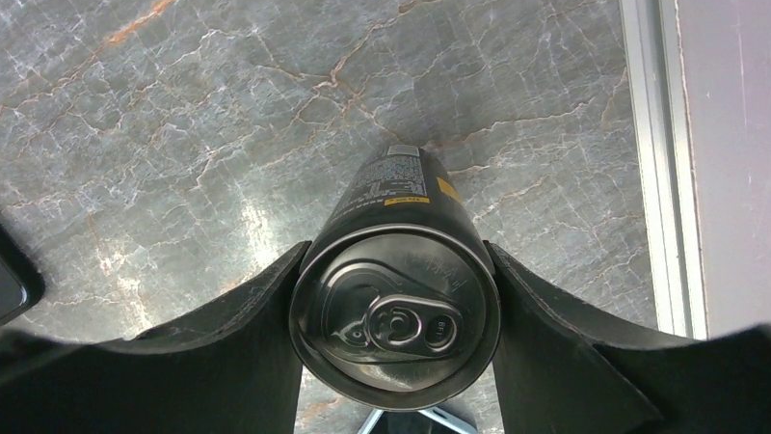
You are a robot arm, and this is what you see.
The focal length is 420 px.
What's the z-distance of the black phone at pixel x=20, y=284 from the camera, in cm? It's about 26.4 centimeters away.
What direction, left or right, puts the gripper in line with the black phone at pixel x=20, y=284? Left for the black phone at pixel x=20, y=284.
